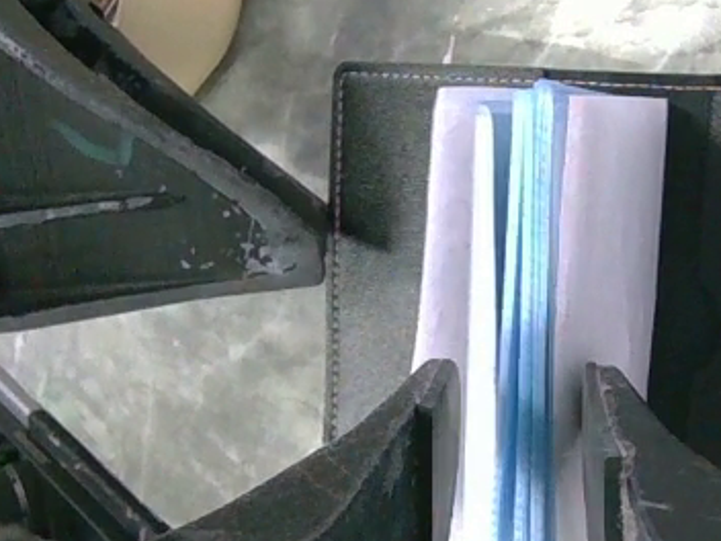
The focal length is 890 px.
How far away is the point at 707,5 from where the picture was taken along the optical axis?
0.572 feet

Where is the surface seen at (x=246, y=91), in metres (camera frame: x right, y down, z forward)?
(-0.036, -0.059, 0.308)

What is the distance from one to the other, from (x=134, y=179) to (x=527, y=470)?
114mm

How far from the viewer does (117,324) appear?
1.320 feet

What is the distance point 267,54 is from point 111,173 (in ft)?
0.335

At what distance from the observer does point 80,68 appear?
0.206 m

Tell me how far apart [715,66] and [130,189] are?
130mm

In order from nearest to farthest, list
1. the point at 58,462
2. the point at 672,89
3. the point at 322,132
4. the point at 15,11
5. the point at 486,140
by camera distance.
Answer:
the point at 486,140 → the point at 672,89 → the point at 15,11 → the point at 322,132 → the point at 58,462

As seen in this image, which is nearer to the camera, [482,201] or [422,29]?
[482,201]

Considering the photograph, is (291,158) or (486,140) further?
(291,158)

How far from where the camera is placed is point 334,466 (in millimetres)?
102

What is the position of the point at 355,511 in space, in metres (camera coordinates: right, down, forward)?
(0.000, 0.023, 0.088)

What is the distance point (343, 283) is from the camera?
9.92 inches

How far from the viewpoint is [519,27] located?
0.706ft

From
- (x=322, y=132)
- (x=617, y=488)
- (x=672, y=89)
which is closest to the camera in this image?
(x=617, y=488)

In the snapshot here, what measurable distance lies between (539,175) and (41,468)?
0.377 m

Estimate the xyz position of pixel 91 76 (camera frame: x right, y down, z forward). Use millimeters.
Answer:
(-56, -41, 206)

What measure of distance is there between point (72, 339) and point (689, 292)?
33.1cm

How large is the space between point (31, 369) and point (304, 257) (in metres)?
0.306

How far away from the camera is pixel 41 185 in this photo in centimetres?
21.1

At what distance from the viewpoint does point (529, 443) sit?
0.470 ft

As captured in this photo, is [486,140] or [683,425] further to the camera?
[683,425]

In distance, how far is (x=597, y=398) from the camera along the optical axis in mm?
120
